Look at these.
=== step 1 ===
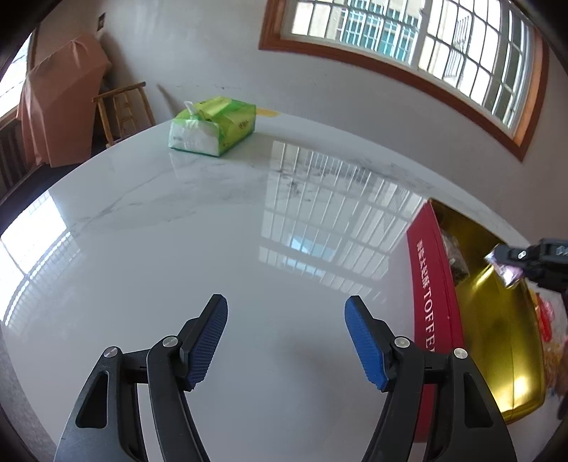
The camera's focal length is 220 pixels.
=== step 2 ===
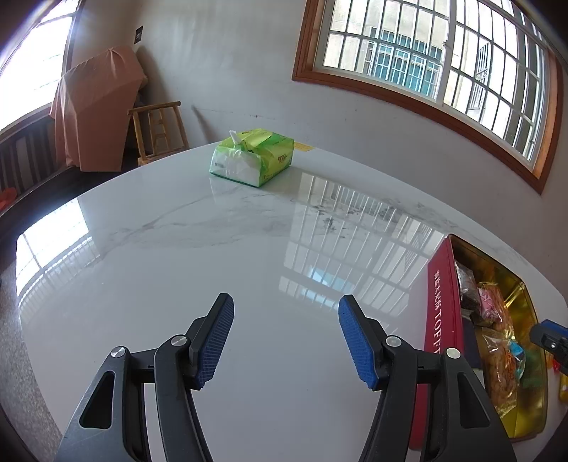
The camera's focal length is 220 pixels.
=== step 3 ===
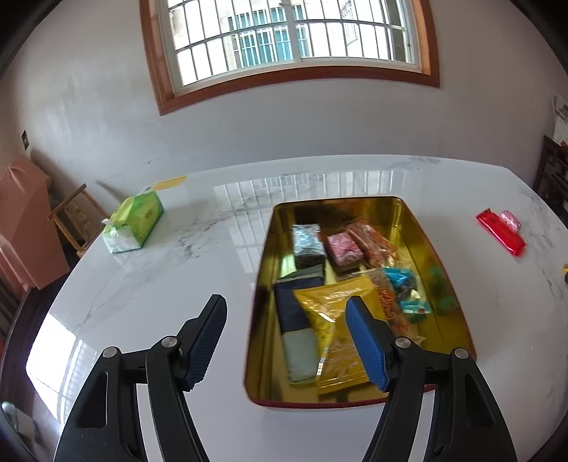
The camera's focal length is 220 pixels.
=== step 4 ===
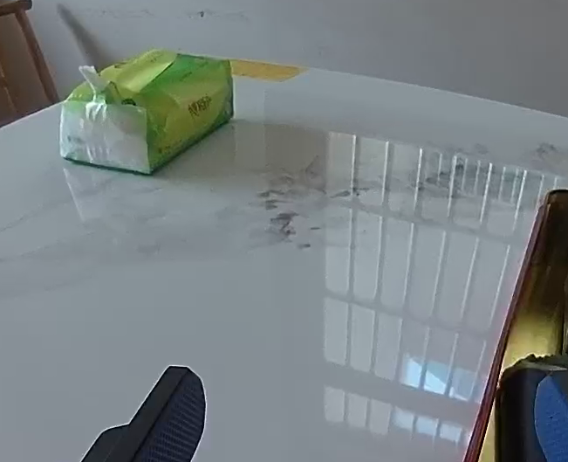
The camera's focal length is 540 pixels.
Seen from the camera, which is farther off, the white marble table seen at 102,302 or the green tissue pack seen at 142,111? The green tissue pack.
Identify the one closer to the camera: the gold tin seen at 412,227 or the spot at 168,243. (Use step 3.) The gold tin seen at 412,227.
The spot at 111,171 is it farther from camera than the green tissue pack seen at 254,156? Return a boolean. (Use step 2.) True
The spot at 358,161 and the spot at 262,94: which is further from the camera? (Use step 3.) The spot at 262,94.
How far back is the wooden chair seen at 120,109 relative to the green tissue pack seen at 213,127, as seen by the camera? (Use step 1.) 664 mm.
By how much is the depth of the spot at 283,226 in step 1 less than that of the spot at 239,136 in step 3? 808 mm.
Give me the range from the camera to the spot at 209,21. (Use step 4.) 1284 mm.
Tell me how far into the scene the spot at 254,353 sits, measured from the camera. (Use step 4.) 231 mm.
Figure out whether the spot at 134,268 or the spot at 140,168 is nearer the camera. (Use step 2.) The spot at 134,268.
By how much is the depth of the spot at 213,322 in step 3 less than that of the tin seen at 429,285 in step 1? 54 mm.
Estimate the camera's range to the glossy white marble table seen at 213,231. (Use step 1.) 187 mm.
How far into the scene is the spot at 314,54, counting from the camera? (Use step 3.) 828 mm.
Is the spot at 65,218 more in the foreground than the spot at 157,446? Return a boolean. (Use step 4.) False
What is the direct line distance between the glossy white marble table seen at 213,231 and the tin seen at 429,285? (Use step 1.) 191 mm.
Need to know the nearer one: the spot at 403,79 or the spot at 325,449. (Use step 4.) The spot at 325,449.
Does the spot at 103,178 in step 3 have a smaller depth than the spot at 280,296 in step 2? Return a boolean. False
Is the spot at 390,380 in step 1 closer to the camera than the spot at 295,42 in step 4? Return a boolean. True
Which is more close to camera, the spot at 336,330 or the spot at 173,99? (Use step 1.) The spot at 336,330.
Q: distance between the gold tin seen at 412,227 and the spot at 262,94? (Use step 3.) 972 mm.
